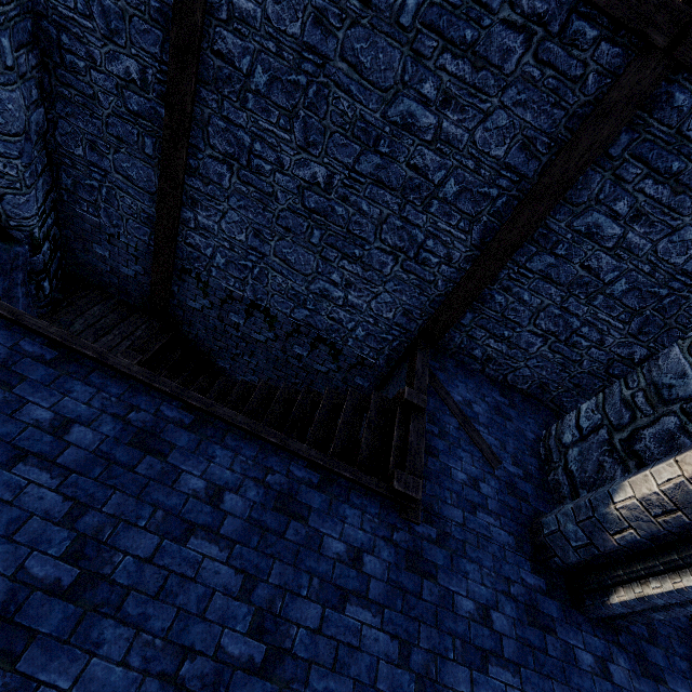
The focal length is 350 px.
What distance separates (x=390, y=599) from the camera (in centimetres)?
328

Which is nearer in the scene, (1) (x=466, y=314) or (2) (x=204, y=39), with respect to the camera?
(2) (x=204, y=39)

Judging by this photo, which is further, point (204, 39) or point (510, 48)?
point (204, 39)

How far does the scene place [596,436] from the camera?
16.3ft

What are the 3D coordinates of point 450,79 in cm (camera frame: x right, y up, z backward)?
(128, 328, -426)

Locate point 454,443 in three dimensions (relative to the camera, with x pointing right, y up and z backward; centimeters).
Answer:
(160, -144, -508)

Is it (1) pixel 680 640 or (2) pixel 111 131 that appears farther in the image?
(2) pixel 111 131

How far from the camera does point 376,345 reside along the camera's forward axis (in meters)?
6.93

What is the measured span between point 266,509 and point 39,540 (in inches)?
67.1

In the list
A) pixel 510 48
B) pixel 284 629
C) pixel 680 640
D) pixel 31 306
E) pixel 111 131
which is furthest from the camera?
pixel 31 306

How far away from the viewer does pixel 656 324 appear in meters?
5.48

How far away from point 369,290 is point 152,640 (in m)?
5.20

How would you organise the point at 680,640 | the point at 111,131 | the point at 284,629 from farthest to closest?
the point at 111,131, the point at 680,640, the point at 284,629

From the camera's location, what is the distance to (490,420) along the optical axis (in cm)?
583

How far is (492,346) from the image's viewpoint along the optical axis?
20.9 feet

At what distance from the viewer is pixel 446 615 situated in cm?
339

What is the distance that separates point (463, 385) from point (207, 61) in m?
6.25

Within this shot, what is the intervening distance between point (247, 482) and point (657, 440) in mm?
4813

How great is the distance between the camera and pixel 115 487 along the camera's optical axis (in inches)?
117

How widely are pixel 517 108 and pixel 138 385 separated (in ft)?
18.1

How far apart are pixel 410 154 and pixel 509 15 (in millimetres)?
1669

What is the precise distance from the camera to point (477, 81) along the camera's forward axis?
421 cm

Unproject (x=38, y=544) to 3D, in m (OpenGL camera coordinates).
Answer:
(-2.26, -1.45, -2.54)
